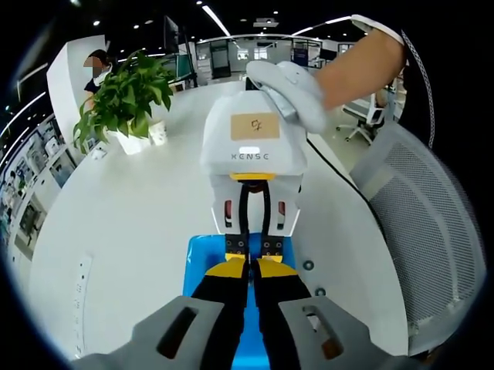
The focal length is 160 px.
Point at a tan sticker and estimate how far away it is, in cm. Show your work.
Position in the image: (252, 126)
Edges: (231, 127), (279, 125)
Span in pixels = √((279 - 231)² + (127 - 125)²) = 48 px
Real span ≈ 2.5 cm
Depth = focal length × real span / span in pixels = 160 × 2.5 / 48 = 8.3 cm
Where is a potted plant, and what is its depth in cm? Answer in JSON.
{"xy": [120, 111], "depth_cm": 32.2}
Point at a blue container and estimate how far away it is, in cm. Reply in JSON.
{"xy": [206, 250], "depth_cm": 20.2}
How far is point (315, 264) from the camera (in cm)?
19.9
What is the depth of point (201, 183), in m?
0.331
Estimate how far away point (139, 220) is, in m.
0.266
